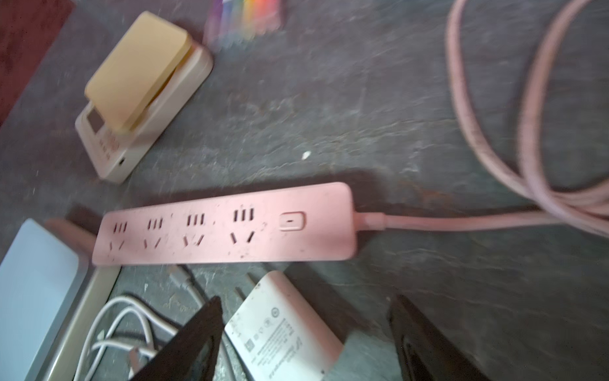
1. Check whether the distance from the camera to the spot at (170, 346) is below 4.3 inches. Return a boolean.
true
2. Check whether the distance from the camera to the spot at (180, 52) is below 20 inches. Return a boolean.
true
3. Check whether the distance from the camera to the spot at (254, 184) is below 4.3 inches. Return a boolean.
false
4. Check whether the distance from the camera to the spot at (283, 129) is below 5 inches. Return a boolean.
false
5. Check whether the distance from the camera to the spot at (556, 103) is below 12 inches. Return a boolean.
true
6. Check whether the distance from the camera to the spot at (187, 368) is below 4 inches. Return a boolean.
true
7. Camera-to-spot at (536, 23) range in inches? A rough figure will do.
6 inches
